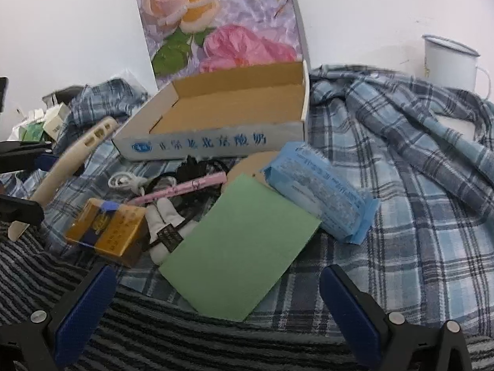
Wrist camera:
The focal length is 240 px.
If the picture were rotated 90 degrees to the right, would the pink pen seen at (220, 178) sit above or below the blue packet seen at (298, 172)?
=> Above.
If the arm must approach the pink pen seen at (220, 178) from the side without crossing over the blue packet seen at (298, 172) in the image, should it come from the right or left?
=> Left.
